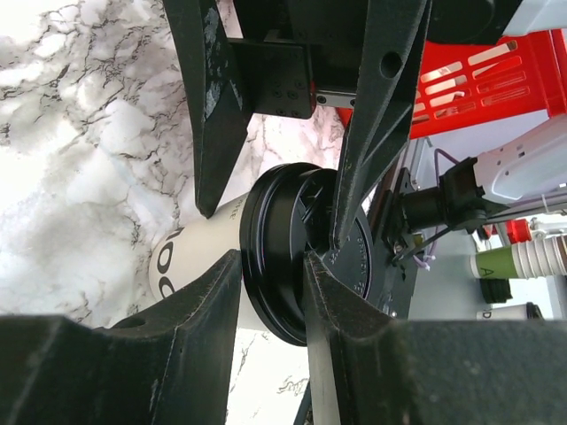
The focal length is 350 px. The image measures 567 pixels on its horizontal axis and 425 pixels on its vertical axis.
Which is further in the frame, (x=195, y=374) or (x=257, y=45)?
(x=257, y=45)

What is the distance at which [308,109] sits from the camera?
0.671 ft

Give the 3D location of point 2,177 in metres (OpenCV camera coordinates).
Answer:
(-0.142, -0.020, 0.171)

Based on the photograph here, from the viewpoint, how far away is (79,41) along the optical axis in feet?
0.712

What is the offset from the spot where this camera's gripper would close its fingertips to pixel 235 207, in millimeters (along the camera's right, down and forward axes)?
(-19, -23, 26)

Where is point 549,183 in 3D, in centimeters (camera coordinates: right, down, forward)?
(31.3, -3.9, 40.7)

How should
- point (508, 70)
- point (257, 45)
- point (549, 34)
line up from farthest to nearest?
point (508, 70), point (549, 34), point (257, 45)

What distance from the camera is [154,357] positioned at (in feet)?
0.168

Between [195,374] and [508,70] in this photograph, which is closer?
[195,374]

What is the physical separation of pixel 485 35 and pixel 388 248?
1.082 feet

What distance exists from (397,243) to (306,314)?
43.1 cm

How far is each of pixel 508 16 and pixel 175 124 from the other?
0.232m

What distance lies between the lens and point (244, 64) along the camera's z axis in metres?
0.190

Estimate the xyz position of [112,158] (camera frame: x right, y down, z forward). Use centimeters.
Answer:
(-11.0, -3.7, 21.8)

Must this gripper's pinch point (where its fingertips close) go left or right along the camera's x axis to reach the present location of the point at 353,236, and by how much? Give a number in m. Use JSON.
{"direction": "right", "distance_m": 0.043}

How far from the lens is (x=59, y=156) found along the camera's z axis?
19.4 centimetres

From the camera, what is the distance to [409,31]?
0.415 feet

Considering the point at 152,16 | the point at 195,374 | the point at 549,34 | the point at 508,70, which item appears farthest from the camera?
the point at 508,70

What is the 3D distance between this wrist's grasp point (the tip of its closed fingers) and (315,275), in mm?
40

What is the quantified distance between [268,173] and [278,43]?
68 mm

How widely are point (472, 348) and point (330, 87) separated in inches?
7.43

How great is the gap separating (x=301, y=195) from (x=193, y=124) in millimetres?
64

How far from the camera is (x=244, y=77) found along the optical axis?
0.649 ft

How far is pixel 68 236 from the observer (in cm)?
18.9

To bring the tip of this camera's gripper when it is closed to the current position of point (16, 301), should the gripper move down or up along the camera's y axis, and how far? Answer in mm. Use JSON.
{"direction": "down", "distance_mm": 22}

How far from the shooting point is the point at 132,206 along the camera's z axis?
0.221m

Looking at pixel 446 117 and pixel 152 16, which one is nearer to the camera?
pixel 152 16
